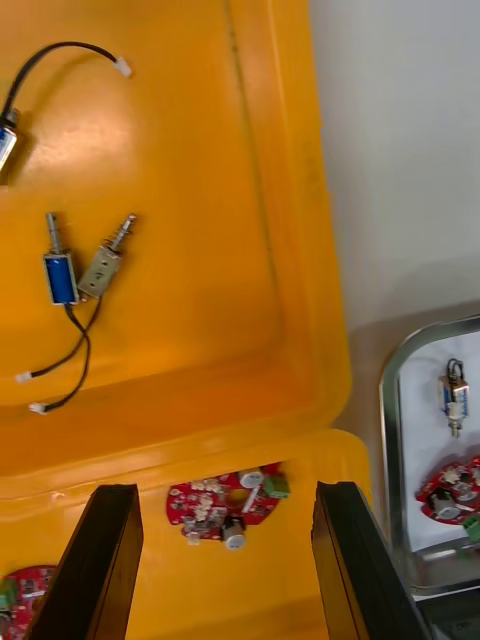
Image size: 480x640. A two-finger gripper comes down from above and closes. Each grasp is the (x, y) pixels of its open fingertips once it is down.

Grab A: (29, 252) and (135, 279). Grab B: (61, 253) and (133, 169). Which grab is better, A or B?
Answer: A

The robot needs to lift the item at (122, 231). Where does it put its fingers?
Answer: [[29, 244], [130, 285]]

